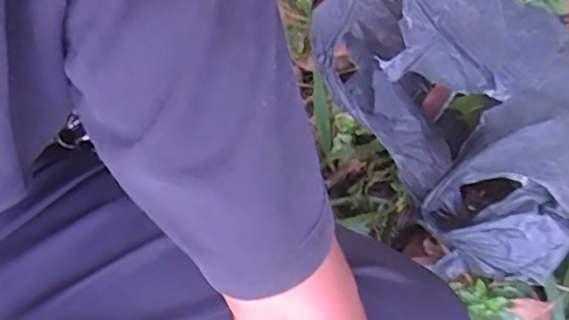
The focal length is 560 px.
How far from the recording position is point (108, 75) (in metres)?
0.214

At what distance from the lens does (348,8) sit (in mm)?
470

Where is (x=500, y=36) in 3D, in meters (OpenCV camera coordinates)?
(0.172, -0.096, 0.458)

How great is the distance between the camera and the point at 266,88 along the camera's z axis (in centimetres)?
21.9

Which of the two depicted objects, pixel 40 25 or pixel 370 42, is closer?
pixel 40 25

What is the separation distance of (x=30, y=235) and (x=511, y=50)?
1.275 ft

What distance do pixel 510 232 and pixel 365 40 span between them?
0.212 m

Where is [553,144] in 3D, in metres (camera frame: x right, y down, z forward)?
(0.195, -0.010, 0.411)

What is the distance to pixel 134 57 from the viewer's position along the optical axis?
202 mm

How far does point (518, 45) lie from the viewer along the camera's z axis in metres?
0.458

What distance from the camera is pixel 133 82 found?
8.26 inches

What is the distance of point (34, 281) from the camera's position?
38.4cm

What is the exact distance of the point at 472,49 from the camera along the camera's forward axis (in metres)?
0.455

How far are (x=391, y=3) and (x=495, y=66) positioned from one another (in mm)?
106

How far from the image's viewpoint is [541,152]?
1.337 feet

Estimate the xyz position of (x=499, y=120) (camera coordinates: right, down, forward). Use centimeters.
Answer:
(16.4, -2.9, 43.6)

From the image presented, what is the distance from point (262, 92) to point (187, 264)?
17.5 cm

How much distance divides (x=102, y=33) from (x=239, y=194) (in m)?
0.079

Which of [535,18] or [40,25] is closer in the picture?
[40,25]

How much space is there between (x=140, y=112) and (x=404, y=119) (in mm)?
304
